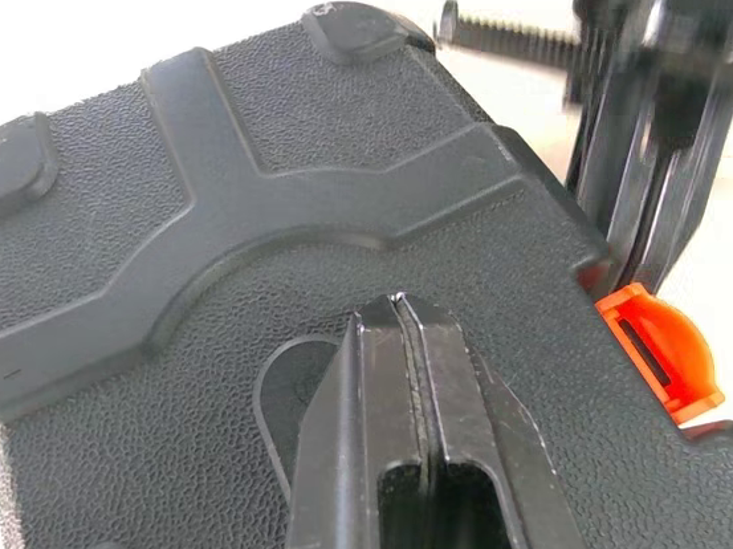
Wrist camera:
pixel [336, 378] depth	70 mm
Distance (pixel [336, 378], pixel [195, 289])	52 mm
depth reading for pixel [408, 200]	119 mm
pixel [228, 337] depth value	106 mm
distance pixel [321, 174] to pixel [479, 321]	49 mm
